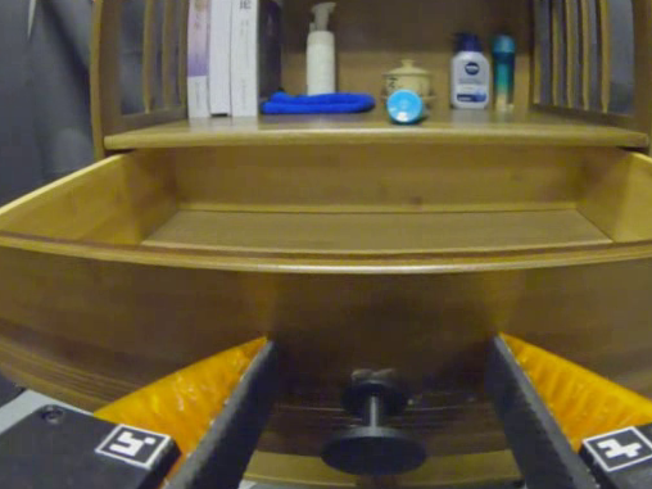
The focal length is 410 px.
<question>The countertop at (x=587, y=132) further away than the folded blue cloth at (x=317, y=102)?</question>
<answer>No.</answer>
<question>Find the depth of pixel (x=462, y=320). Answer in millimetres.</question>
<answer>141</answer>
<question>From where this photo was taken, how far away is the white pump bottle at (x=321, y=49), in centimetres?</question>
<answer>55.0</answer>
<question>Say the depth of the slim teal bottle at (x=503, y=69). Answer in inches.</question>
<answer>22.0</answer>
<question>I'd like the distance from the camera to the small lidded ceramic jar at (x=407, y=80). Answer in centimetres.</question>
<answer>54.3</answer>
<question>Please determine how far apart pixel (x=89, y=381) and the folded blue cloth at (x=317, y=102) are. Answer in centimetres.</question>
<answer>45.8</answer>
